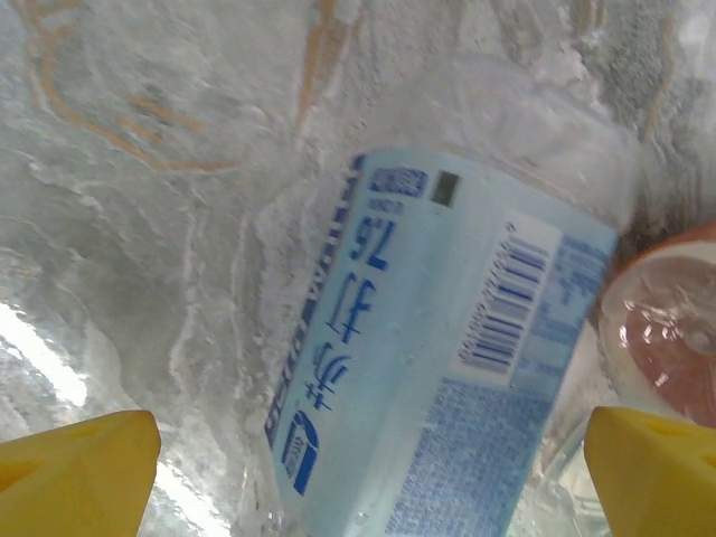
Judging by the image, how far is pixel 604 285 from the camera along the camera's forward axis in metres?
0.16

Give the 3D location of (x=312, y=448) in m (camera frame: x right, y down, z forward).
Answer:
(-0.010, 0.034, 0.082)

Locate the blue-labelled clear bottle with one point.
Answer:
(448, 337)

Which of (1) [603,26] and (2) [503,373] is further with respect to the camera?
(1) [603,26]

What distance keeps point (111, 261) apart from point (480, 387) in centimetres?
9.6

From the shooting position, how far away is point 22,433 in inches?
4.45

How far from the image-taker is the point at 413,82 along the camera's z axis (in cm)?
13.1

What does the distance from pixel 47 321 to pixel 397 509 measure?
0.10 m

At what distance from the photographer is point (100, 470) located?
75mm

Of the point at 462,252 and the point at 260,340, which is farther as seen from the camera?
the point at 260,340

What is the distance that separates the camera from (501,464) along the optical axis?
8.8cm

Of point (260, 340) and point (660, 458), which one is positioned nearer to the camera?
point (660, 458)

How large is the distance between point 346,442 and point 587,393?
0.13 m

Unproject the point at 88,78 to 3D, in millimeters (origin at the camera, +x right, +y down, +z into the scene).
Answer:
(-67, -47, 106)

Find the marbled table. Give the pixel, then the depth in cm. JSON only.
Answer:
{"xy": [135, 224], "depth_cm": 11.4}

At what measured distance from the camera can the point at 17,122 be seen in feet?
0.34

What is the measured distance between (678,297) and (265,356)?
0.398 feet

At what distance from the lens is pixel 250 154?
0.12m

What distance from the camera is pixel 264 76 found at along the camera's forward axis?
0.12 m
